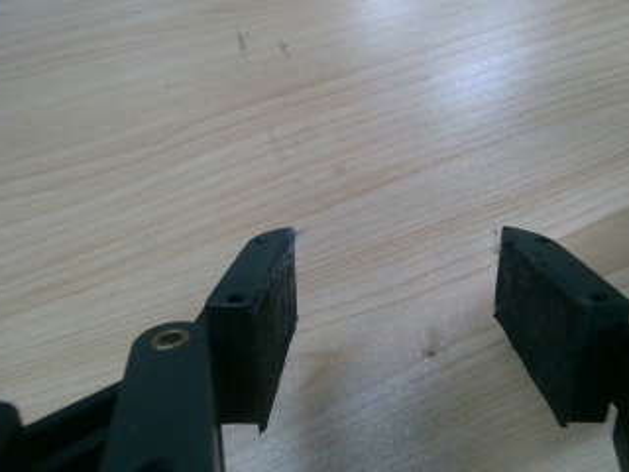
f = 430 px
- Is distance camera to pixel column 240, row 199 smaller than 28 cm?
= Yep
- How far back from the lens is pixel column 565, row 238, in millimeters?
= 136
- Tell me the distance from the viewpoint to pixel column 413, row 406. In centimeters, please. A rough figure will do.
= 12
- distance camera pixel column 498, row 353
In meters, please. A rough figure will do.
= 0.12
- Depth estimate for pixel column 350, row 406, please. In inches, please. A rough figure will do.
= 5
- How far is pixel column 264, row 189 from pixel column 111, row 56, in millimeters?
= 153
